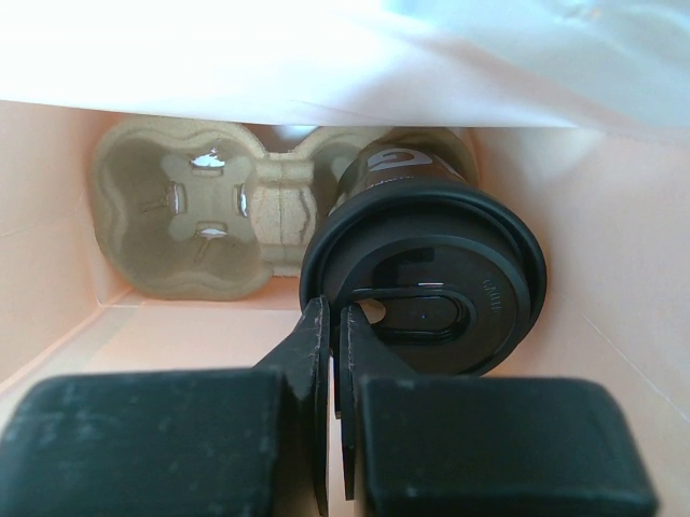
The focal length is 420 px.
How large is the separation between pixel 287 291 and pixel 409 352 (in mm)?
122

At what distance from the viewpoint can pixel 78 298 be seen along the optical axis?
8.64 inches

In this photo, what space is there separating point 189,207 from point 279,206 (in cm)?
6.1

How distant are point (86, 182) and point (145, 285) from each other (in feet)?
0.213

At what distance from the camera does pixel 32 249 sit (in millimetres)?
189

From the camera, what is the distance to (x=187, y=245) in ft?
0.839

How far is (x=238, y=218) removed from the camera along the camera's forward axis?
0.841 ft

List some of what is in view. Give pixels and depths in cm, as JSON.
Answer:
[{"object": "cup carrier", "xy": [183, 215], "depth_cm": 25.5}, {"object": "coffee cup", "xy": [431, 291], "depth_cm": 14.6}]

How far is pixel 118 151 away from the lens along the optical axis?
22.7 centimetres

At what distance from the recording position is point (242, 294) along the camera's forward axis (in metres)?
0.253

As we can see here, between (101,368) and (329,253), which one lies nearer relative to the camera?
(329,253)

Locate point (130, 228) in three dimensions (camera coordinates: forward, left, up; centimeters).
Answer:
(24.0, 12.3, 1.7)

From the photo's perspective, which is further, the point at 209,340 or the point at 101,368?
the point at 209,340

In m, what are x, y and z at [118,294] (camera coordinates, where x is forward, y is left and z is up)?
(0.246, 0.134, -0.021)

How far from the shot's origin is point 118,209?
234 mm

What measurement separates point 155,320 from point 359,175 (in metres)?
0.140

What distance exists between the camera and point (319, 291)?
0.516 feet

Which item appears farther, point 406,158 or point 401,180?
point 406,158
